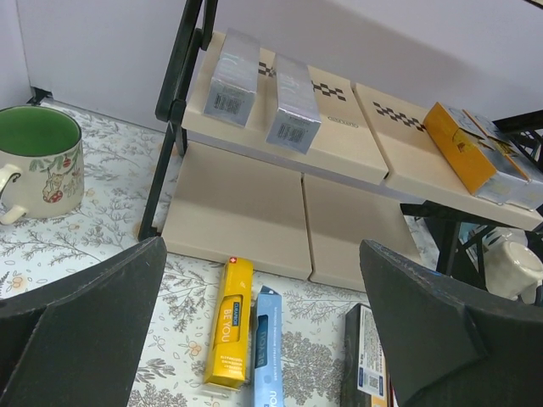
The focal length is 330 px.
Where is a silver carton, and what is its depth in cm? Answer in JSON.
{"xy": [232, 89], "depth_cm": 30.0}
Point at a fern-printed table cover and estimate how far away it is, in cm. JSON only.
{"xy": [42, 250], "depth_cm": 41.5}
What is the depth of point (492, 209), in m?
0.407
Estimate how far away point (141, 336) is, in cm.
12.3
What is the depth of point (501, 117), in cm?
66.0
